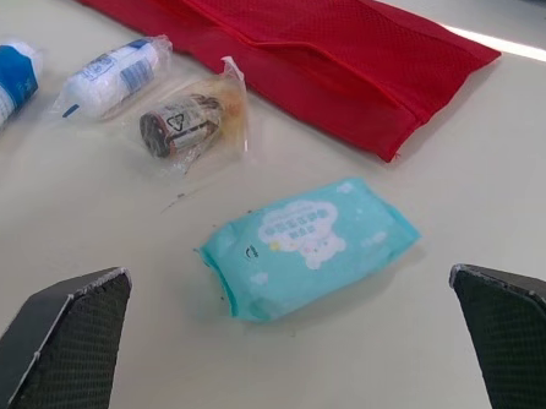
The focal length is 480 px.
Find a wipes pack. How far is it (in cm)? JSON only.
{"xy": [309, 245], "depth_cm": 21.2}
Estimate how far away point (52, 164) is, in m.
0.272
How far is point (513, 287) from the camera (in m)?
0.080
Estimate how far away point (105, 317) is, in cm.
8.7
